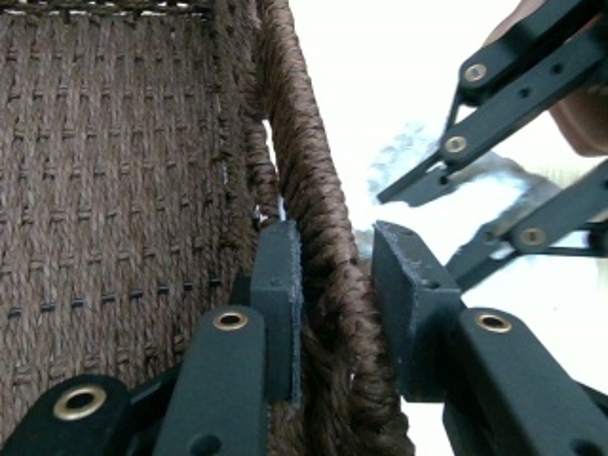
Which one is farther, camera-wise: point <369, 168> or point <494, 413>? Point <369, 168>.
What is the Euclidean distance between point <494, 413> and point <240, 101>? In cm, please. 17.4 cm.
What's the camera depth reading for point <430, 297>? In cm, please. 7.4 cm.
